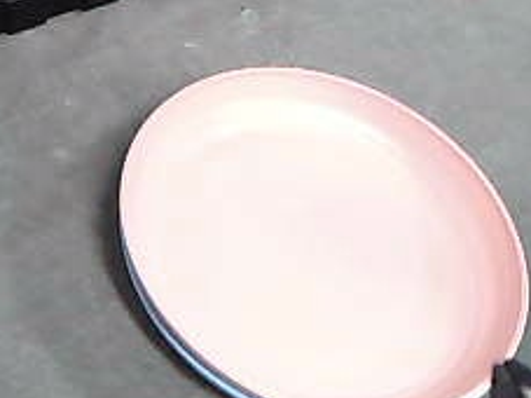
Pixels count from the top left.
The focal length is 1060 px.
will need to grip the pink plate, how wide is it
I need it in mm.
About 202 mm
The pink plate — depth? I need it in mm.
About 525 mm
